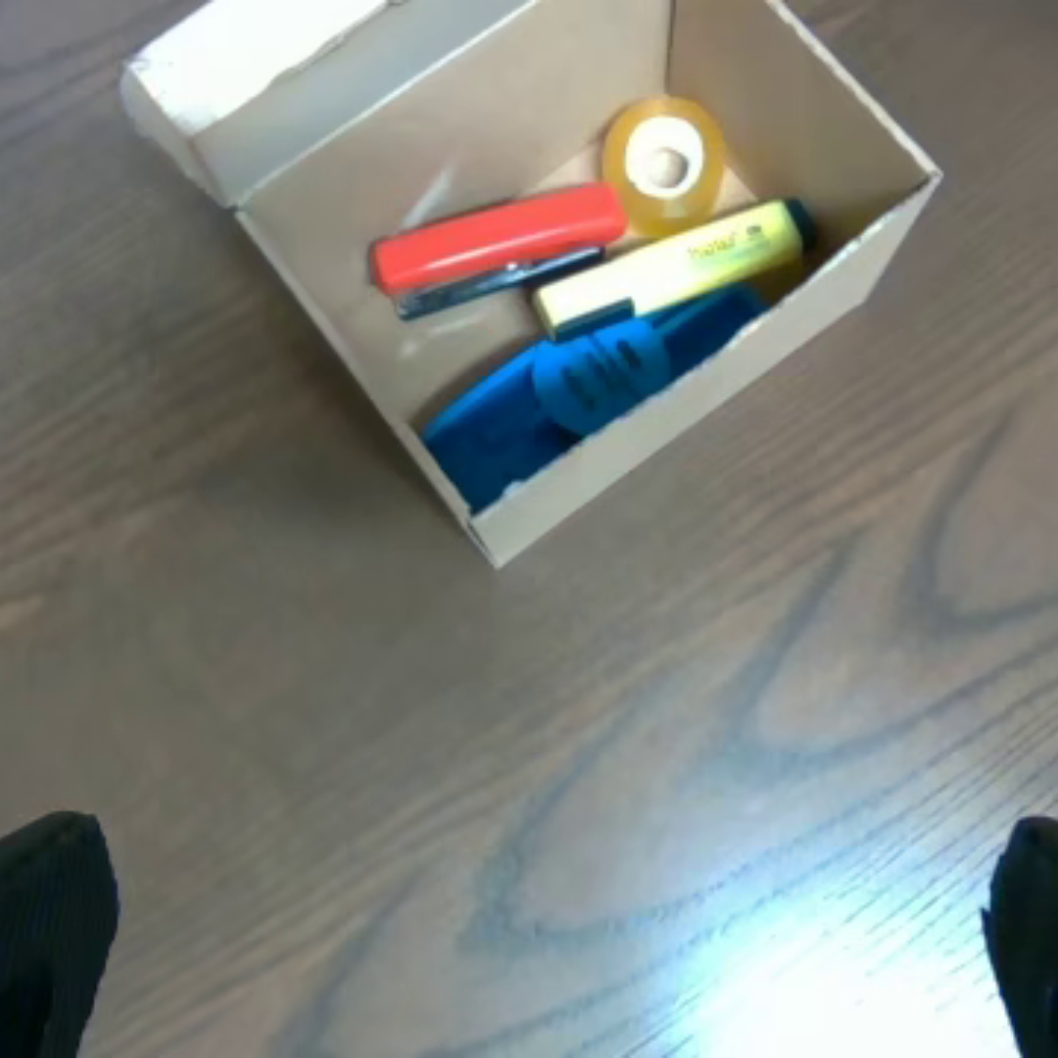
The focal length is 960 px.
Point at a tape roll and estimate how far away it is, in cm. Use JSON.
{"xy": [662, 160], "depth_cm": 40.3}
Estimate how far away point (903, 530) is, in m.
0.379
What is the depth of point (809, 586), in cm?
37.7
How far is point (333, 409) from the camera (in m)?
0.404
